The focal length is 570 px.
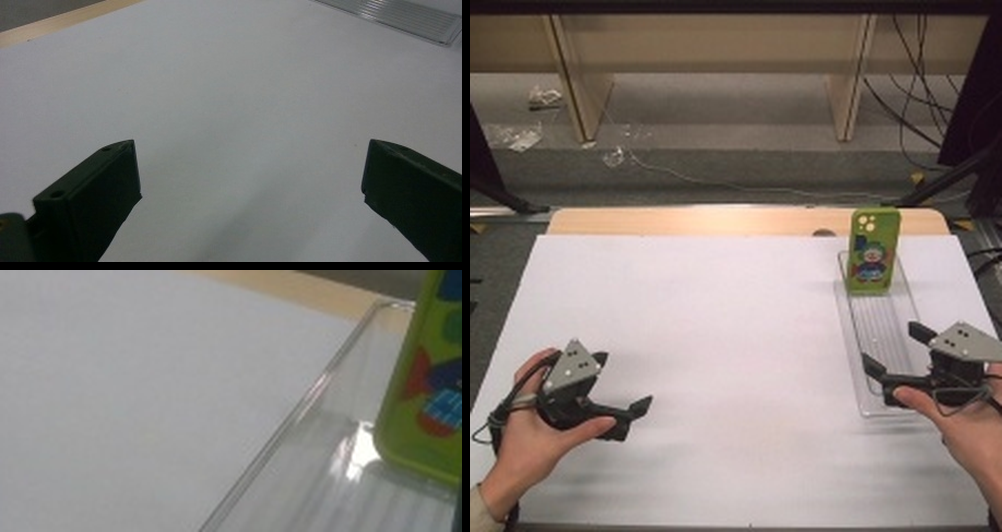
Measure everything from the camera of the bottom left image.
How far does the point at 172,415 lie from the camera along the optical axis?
1.058 ft

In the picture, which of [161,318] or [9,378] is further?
[161,318]

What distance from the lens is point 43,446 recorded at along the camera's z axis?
0.292 metres

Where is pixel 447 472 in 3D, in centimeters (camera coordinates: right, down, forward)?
(10.1, 3.5, 28.0)

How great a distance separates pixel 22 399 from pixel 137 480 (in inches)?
3.82

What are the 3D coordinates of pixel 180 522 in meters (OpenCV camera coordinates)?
(-0.024, 0.057, 0.260)

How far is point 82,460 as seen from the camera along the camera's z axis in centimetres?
28.7

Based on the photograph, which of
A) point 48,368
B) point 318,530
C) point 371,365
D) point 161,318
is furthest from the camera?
point 161,318

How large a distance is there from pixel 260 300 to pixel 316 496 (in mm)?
204

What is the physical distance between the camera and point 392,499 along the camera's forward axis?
28.2cm

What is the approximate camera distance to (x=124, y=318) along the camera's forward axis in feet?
1.340

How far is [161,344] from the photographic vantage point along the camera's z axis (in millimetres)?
381

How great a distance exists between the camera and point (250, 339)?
0.394 m

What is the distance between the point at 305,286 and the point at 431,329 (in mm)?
255

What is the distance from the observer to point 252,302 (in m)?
0.439

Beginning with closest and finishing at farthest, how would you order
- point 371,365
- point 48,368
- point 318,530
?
point 318,530 → point 371,365 → point 48,368

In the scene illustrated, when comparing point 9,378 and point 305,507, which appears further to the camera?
point 9,378

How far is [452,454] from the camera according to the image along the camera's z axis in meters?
0.277

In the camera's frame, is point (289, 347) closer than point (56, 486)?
No

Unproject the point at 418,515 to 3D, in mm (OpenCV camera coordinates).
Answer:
(87, 54, 275)

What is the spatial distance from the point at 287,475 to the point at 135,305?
0.652 ft

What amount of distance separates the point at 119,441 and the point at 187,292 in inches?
7.15
